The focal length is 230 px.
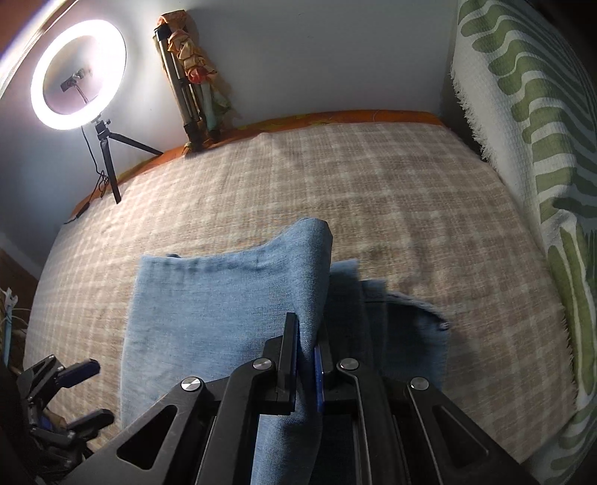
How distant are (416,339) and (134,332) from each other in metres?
0.252

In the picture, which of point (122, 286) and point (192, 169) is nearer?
point (122, 286)

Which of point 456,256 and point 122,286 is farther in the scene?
point 122,286

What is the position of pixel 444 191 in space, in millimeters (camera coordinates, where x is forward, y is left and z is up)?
(256, -196, 88)

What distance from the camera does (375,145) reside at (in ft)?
1.071

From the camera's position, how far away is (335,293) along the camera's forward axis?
15.3cm

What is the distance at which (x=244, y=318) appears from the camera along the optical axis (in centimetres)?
15.8

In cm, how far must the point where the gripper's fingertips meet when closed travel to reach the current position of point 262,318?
3.6

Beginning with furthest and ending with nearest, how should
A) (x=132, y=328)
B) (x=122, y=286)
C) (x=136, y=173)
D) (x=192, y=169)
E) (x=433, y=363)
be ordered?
(x=136, y=173) → (x=192, y=169) → (x=122, y=286) → (x=132, y=328) → (x=433, y=363)

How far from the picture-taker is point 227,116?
0.428 m

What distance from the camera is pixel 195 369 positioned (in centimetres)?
14.7

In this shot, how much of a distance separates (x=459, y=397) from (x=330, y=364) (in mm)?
161

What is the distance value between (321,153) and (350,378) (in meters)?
0.330

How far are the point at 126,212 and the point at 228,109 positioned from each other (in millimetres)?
303

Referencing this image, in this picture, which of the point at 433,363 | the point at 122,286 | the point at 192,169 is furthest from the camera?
the point at 192,169

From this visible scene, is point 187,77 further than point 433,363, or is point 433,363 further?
point 187,77

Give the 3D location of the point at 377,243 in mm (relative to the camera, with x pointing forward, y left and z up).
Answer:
(231, -81, 14)

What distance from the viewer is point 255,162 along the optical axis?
34.5cm

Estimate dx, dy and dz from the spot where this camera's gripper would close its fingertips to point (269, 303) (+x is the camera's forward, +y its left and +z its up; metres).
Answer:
(0.028, 0.022, 0.004)

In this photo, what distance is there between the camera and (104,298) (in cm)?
25.8

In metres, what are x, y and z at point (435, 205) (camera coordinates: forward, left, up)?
(0.245, -0.170, 0.063)

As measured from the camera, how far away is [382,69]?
34.2 centimetres

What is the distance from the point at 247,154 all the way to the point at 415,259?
1.028 ft

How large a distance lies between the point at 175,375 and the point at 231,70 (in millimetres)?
517

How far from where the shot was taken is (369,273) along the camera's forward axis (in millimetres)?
214

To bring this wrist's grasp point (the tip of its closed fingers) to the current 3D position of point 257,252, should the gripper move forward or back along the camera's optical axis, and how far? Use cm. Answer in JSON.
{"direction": "forward", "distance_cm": 5.3}

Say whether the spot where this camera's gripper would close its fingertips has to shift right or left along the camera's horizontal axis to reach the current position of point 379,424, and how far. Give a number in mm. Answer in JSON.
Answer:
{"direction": "right", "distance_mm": 21}
